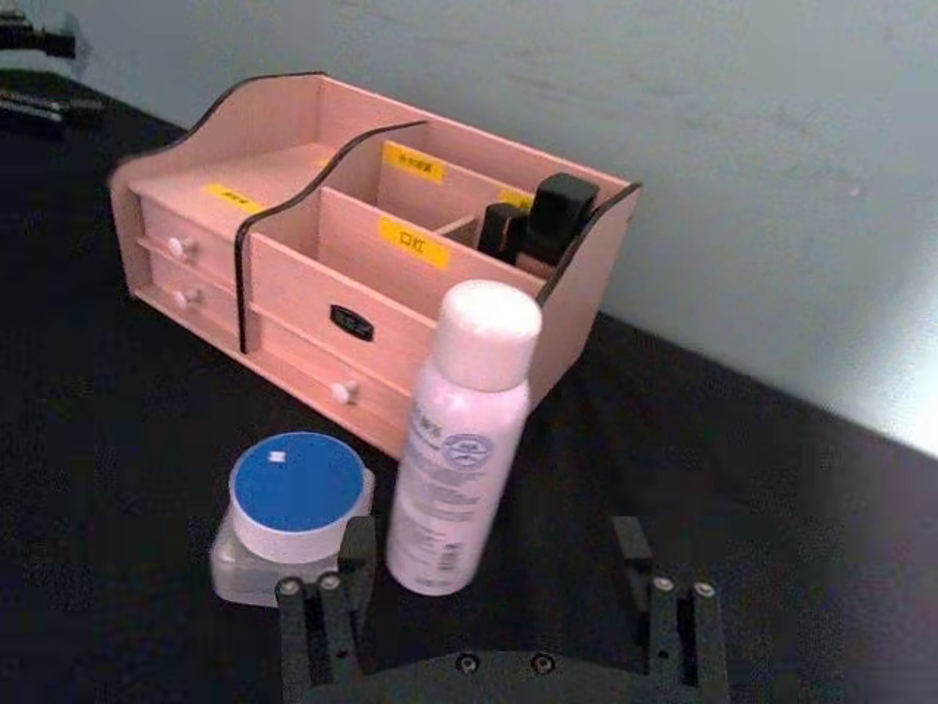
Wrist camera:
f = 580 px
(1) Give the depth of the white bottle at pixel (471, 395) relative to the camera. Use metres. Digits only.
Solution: 0.200
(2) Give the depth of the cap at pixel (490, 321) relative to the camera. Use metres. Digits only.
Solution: 0.189
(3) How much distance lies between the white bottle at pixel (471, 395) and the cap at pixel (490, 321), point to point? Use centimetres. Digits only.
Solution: 2.8
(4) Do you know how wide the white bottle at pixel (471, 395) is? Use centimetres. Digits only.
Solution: 4.1
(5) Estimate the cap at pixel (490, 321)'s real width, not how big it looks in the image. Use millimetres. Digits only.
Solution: 33
